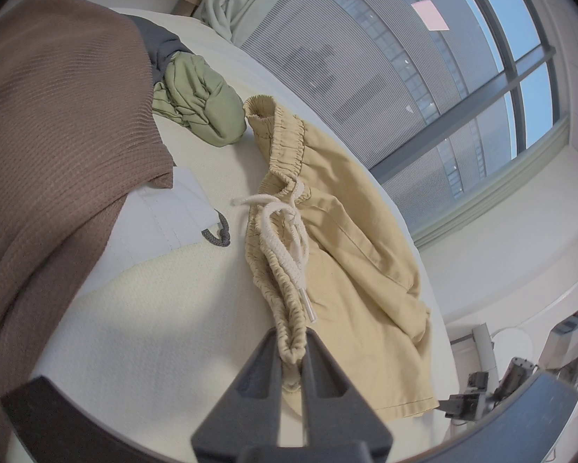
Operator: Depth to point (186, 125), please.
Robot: ~15.4 cm
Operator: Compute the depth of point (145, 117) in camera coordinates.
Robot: ~8.7 cm
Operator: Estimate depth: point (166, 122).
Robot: ~13.9 cm
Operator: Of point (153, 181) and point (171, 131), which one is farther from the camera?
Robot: point (171, 131)
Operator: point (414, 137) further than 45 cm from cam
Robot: yep
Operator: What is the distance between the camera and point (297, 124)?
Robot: ~15.5 cm
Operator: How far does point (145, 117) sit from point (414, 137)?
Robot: ~162.5 cm
